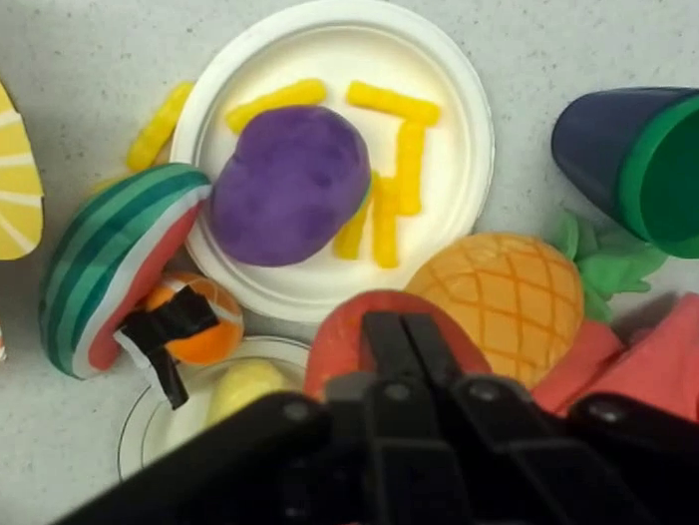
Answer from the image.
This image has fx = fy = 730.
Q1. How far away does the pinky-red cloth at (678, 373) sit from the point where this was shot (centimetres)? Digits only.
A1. 46.0

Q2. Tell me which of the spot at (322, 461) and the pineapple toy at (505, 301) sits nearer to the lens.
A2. spot at (322, 461)

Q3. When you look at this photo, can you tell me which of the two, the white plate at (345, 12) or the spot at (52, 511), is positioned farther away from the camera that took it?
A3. spot at (52, 511)

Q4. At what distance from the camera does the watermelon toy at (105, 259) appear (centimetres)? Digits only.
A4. 32.3

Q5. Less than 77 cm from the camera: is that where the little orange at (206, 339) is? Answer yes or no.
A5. yes

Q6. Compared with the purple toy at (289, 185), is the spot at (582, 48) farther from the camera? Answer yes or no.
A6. yes

